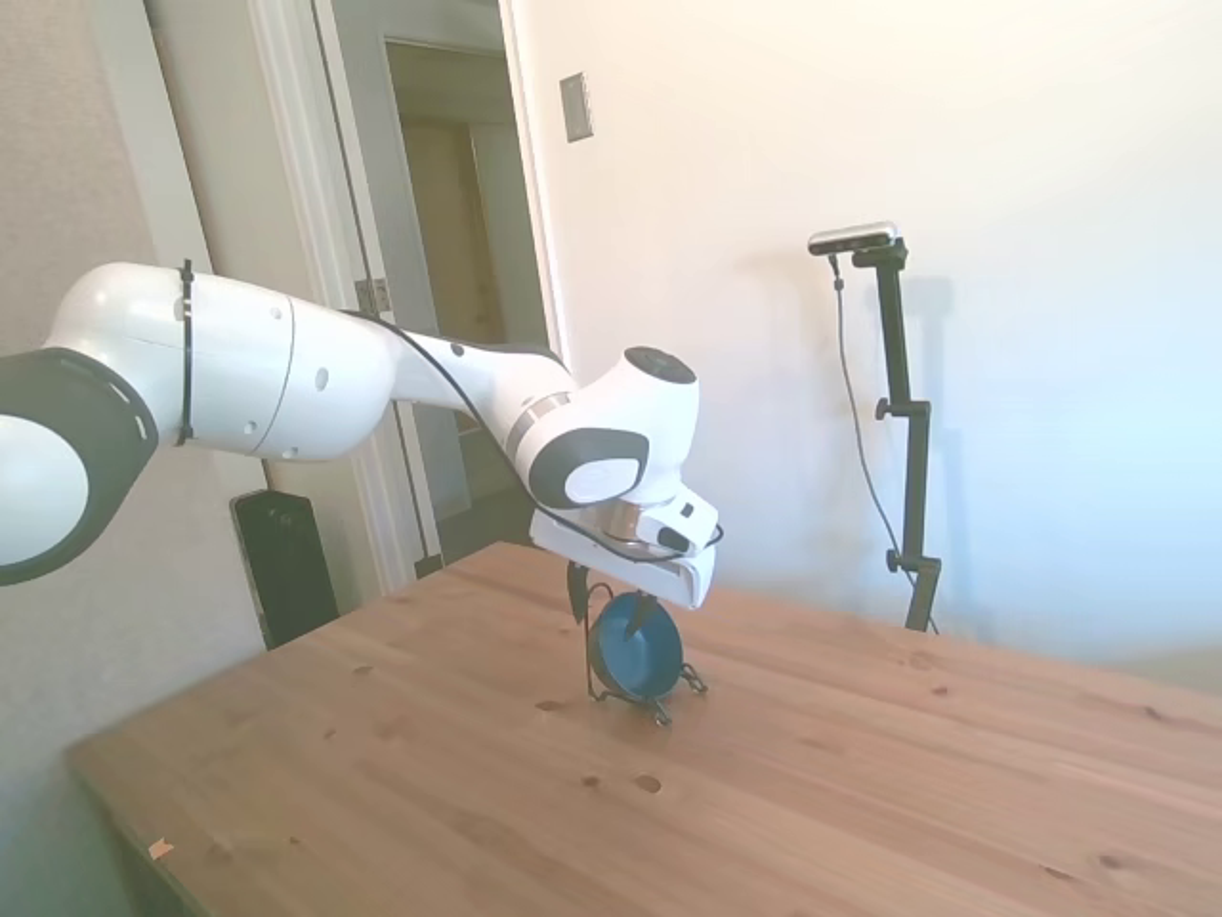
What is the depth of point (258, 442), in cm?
47.7
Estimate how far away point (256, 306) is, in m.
0.454
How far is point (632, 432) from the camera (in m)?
0.643
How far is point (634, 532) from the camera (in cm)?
72.2
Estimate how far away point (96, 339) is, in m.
0.403
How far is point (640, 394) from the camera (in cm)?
64.0
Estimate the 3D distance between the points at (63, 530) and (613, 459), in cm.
38.0
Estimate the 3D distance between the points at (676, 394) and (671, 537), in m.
0.146
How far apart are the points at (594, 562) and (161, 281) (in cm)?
48.4
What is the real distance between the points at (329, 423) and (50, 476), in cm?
16.2
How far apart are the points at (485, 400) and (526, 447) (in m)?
0.084
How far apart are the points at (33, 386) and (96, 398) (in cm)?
2.7
